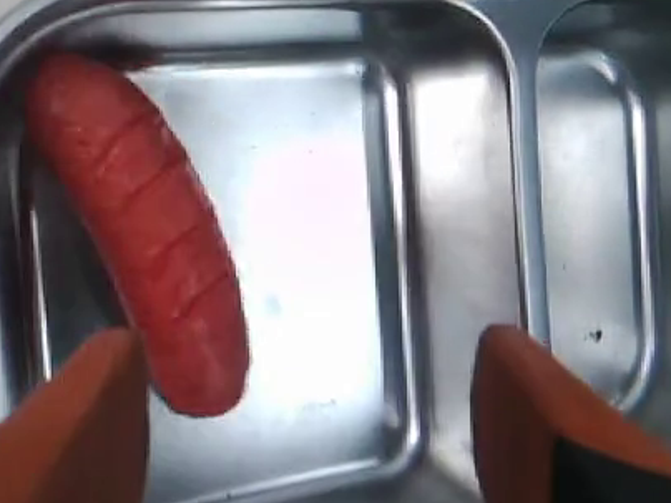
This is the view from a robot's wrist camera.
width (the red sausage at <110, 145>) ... 26 mm.
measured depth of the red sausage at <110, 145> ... 181 mm.
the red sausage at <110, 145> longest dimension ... 87 mm.
